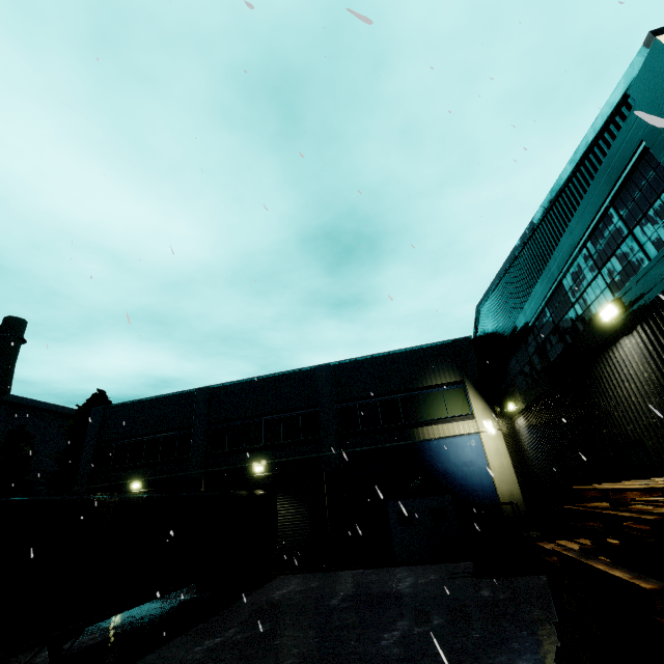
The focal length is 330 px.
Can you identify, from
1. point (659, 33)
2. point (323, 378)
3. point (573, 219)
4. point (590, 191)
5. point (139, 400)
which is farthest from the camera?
point (139, 400)

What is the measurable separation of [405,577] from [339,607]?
3.85 metres

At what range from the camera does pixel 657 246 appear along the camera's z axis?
5.39m

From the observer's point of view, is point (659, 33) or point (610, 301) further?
point (610, 301)

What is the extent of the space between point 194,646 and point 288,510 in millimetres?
9085

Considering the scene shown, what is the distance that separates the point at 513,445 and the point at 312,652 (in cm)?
1204

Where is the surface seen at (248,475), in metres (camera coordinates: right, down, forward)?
(-4.59, 7.91, 18.27)

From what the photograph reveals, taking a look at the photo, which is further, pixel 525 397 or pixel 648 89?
pixel 525 397

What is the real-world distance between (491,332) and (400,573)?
10.9 meters

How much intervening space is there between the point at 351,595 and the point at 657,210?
43.5 feet

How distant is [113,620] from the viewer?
11.5m

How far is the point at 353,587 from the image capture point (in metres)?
12.2

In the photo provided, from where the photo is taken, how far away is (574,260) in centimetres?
775

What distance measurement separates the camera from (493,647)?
6652 millimetres

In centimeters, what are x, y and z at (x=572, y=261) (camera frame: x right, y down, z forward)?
(563, -164, 778)

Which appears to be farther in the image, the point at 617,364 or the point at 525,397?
the point at 525,397

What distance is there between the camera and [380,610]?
31.2 feet

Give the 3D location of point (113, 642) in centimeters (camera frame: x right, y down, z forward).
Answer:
(-616, 876, 936)

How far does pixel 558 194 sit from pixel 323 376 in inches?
566

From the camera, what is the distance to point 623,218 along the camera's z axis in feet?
19.7

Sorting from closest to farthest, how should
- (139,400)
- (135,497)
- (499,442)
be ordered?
(135,497) < (499,442) < (139,400)

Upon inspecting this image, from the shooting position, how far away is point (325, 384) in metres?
19.2

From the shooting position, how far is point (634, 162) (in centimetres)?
540
